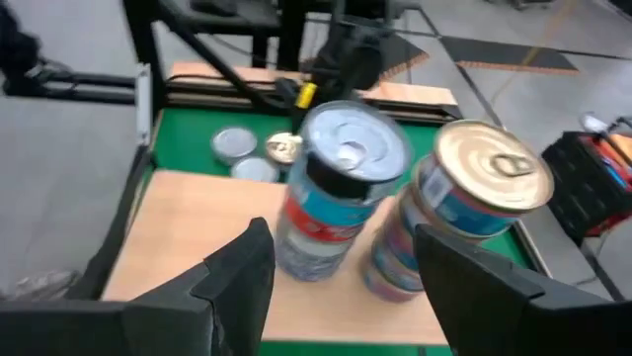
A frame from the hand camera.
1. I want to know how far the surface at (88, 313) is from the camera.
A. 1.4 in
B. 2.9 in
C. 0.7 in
A
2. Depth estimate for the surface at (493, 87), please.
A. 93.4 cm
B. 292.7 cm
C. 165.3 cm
B
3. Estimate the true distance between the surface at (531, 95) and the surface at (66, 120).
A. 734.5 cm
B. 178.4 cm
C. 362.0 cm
C
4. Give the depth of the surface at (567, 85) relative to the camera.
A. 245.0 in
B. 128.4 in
B
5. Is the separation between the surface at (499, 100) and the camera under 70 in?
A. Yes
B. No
B
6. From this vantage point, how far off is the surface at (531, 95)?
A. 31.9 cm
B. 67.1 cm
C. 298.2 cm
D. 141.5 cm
C
